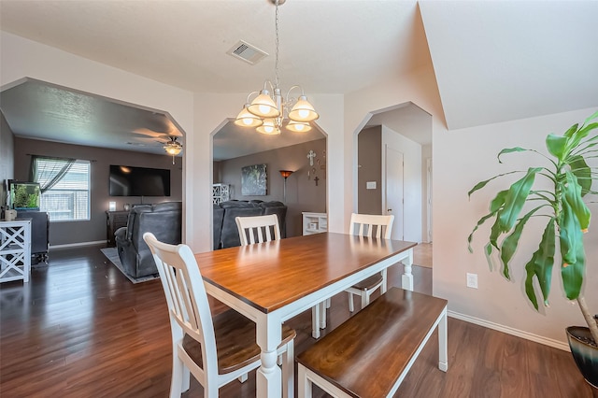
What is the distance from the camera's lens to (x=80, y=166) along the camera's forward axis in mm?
5723

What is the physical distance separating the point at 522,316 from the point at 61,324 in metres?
3.86

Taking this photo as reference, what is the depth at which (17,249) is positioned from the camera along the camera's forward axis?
10.00ft

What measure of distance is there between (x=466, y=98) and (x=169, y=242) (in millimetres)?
3784

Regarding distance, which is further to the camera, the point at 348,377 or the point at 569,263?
the point at 569,263

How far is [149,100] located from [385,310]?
321cm

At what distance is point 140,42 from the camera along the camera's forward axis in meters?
2.05

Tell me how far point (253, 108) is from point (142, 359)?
1.86 meters

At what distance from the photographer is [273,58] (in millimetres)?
2254

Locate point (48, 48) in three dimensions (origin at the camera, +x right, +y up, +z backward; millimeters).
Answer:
(-2285, 1374, -2154)

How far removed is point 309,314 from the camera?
2.27 metres

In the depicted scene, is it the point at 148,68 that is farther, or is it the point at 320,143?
the point at 320,143

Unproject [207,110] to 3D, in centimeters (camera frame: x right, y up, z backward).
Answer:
(-121, 117, -315)

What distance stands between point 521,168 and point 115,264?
5.39m

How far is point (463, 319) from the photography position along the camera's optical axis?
2.16 metres

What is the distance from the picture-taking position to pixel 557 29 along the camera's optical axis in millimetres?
1412

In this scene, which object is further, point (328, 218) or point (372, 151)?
point (372, 151)

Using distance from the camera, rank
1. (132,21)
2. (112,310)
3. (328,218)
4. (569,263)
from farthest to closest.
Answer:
1. (328,218)
2. (112,310)
3. (132,21)
4. (569,263)

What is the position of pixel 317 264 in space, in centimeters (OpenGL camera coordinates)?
(10, -36, -130)

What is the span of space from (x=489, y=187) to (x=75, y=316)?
3.88 m

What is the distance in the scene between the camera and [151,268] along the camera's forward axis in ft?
10.6

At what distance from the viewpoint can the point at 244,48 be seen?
209cm

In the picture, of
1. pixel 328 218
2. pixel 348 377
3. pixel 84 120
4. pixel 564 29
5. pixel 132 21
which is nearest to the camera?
pixel 348 377
